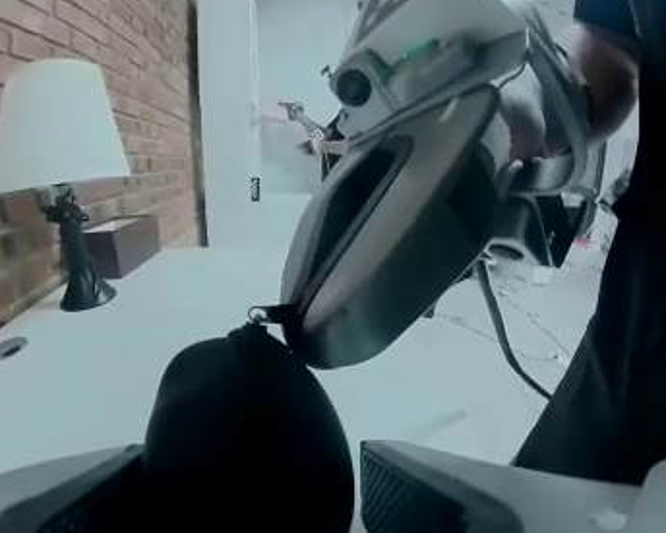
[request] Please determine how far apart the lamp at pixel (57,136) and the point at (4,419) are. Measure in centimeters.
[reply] 33.3 cm
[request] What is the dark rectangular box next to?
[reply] The box is on the white table next to the lamp, by the wall.
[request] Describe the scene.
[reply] A gripper's jaws are around a dark rounded object in front of a white table, while a second gripper-like device reaches in holding a dark oval case. A lamp and a box stand on the table beside a brick wall. A person in dark clothing is partly visible on the right.
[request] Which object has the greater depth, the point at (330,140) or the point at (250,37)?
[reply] the point at (330,140)
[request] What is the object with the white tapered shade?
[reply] A table lamp
